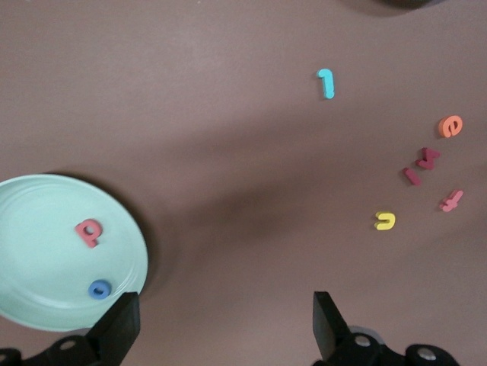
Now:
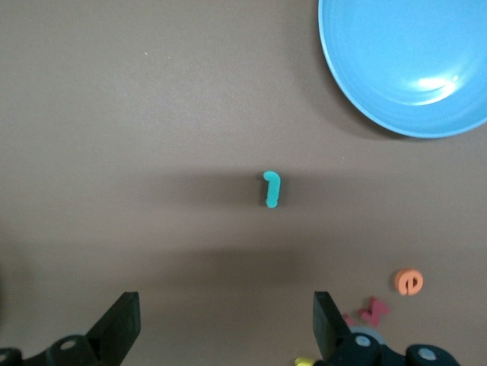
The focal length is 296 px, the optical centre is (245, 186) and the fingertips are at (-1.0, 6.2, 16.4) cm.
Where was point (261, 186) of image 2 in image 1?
[317, 84]
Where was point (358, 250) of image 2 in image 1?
[405, 113]
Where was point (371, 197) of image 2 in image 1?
[405, 66]
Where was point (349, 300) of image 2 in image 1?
[406, 156]
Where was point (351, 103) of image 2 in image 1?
out of view
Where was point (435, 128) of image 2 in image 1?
out of view
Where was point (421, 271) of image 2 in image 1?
[458, 114]
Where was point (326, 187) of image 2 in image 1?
[369, 68]
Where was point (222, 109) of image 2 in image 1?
[271, 30]
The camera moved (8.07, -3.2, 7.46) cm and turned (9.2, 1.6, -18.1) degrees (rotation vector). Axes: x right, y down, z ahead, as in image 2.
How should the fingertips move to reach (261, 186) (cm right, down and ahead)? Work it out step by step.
Same point in image 1: (317, 84)
Lens distortion: small
With the camera's turn undone = (317, 84) rotated by (-9.2, -1.6, 18.1) degrees = (326, 159)
Parallax in x = 326 - 261 = 65 px
Pixels from centre = 326 - 245 = 81 px
Depth = (focal length * move right - pixels from centre * move ahead) / parallax = (296 * 8.07 - 81 * 7.46) / 65 = (2388.72 - 604.26) / 65 = 1784.46 / 65 = 27.5 cm
Right of the camera = (x - centre x) * depth / focal length = (261 - 245) * 27.5 / 296 = 1.5 cm
Down from the camera = (y - centre y) * depth / focal length = (186 - 186) * 27.5 / 296 = 0.0 cm
Offset = (right, down, depth) - fingertips = (1.5, 0.0, 27.5) - (-1.0, 6.2, 16.4) = (2.5, -6.2, 11.1) cm
Between the fingers? no
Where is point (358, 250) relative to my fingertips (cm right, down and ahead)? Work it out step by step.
Same point in image 1: (405, 113)
Lens distortion: small
With the camera's turn undone = (405, 113) rotated by (-9.2, -1.6, 18.1) degrees = (400, 212)
Parallax in x = 400 - 358 = 42 px
Pixels from centre = 400 - 245 = 155 px
Depth = (focal length * move right - pixels from centre * move ahead) / parallax = (296 * 8.07 - 155 * 7.46) / 42 = (2388.72 - 1156.3) / 42 = 1232.42 / 42 = 29.3 cm
Right of the camera = (x - centre x) * depth / focal length = (358 - 245) * 29.3 / 296 = 11.2 cm
Down from the camera = (y - centre y) * depth / focal length = (250 - 186) * 29.3 / 296 = 6.3 cm
Offset = (right, down, depth) - fingertips = (11.2, 6.3, 29.3) - (-1.0, 6.2, 16.4) = (12.2, 0.1, 12.9) cm
Between the fingers? no
